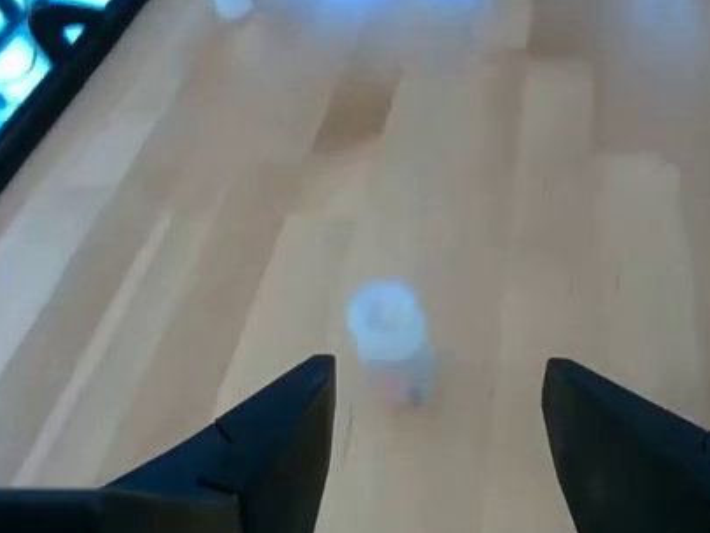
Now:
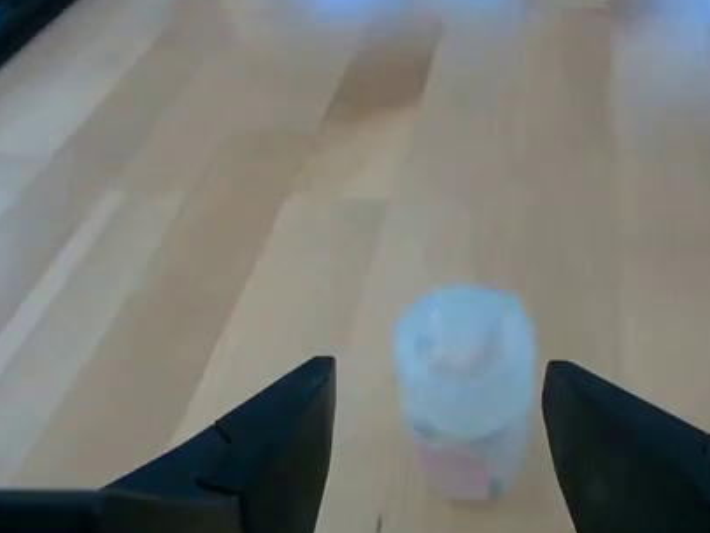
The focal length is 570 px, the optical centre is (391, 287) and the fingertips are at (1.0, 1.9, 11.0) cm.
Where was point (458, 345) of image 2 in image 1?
[387, 310]
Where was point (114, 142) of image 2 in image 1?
[160, 175]
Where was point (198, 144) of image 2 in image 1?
[220, 175]
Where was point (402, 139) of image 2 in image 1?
[369, 165]
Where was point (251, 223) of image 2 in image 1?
[261, 238]
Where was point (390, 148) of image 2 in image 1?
[359, 173]
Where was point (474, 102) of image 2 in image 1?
[421, 133]
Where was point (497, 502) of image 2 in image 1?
[421, 409]
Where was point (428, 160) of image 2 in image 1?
[386, 183]
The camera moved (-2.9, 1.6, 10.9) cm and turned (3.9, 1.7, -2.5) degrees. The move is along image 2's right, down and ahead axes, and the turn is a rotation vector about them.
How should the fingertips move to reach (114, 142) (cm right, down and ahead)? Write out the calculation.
In image 1: (160, 175)
Lens distortion: small
Corrected for the turn = (160, 175) rotated by (-3.9, -1.7, 2.5) degrees = (147, 203)
Shift in y = 203 - 142 = 61 px
Pixels from centre = 203 - 287 = -84 px
Depth = (focal length × move down - pixels from centre × move ahead) / shift = (570 × 1.6 - (-84) × 10.9) / 61 = (912 - (-915.6)) / 61 = 1827.6 / 61 = 30.0 cm
Right of the camera = (x - centre x) × depth / focal length = (114 - 391) × 30.0 / 570 = -14.6 cm
Down from the camera = (y - centre y) × depth / focal length = (142 - 287) × 30.0 / 570 = -7.6 cm
Offset = (right, down, depth) - fingertips = (-14.6, -7.6, 30.0) - (1.0, 1.9, 11.0) = (-15.6, -9.5, 19.0) cm
Between the fingers? no
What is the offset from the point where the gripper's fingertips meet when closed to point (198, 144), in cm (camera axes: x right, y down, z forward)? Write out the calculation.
In image 1: (220, 175)
Lens distortion: small
Corrected for the turn = (220, 175) rotated by (-3.9, -1.7, 2.5) degrees = (208, 206)
Shift in y = 206 - 144 = 62 px
Pixels from centre = 206 - 287 = -81 px
Depth = (focal length × move down - pixels from centre × move ahead) / shift = (570 × 1.6 - (-81) × 10.9) / 62 = (912 - (-882.9)) / 62 = 1794.9 / 62 = 29.0 cm
Right of the camera = (x - centre x) × depth / focal length = (198 - 391) × 29.0 / 570 = -9.8 cm
Down from the camera = (y - centre y) × depth / focal length = (144 - 287) × 29.0 / 570 = -7.3 cm
Offset = (right, down, depth) - fingertips = (-9.8, -7.3, 29.0) - (1.0, 1.9, 11.0) = (-10.8, -9.2, 18.0) cm
Between the fingers? no
